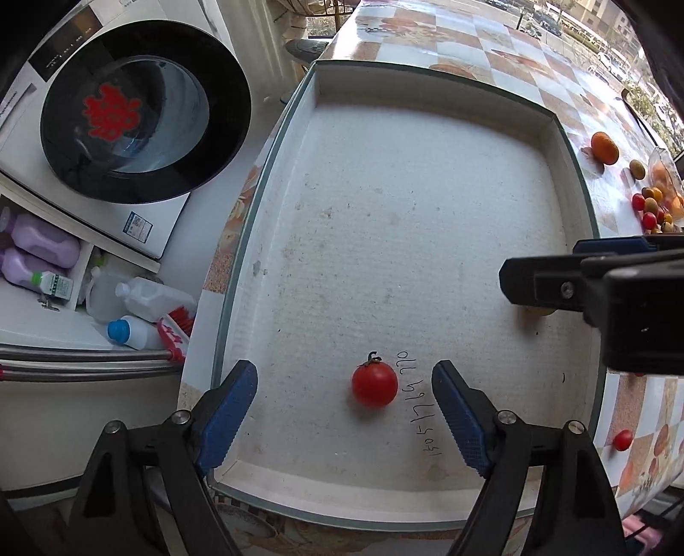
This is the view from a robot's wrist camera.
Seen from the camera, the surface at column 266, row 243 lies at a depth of 5.7 inches.
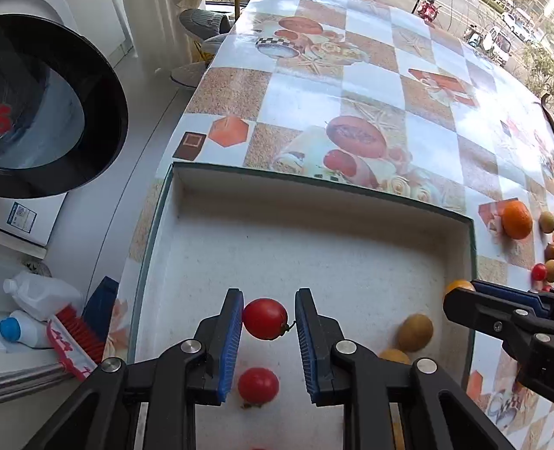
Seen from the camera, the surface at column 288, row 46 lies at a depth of 9.3 inches.
